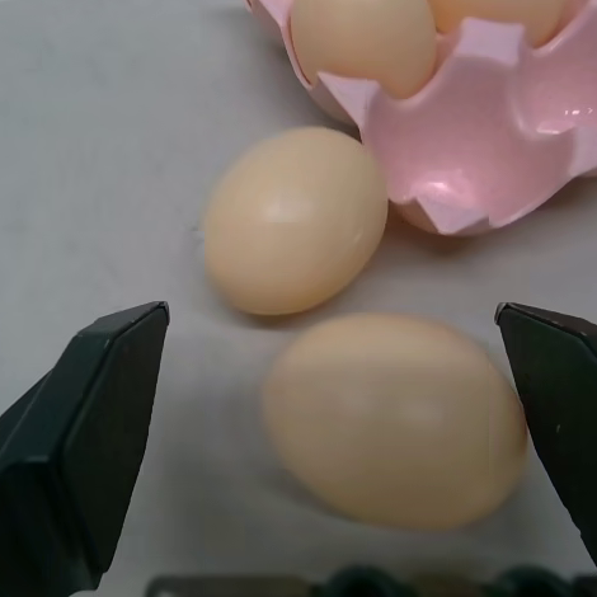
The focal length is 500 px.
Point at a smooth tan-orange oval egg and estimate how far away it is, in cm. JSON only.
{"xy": [355, 32], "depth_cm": 12.6}
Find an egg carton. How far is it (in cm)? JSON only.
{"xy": [512, 120], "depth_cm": 12.8}
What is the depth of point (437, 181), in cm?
13.3
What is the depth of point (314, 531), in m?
0.09
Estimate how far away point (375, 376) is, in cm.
8.2
